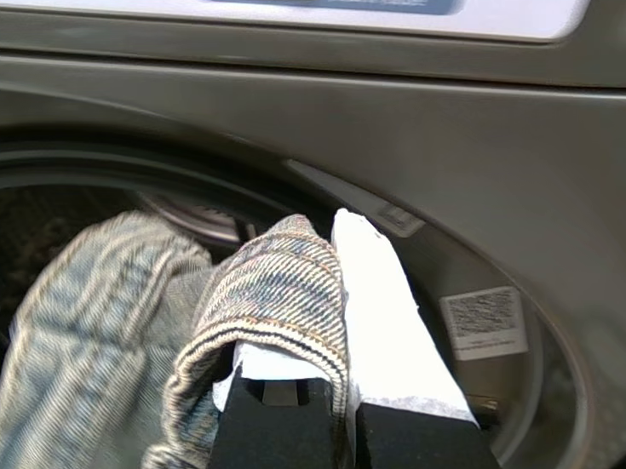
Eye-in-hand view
In this photo, of the spot at (x=562, y=51) and the spot at (x=462, y=194), the one closer to the camera is the spot at (x=562, y=51).
Looking through the camera, the spot at (x=569, y=243) is about 0.25 m away.
The distance between the lens and the spot at (x=491, y=148) is 0.21 m.
Ranking the spot at (x=555, y=431) and the spot at (x=558, y=107) by depth, the farther comes out as the spot at (x=555, y=431).
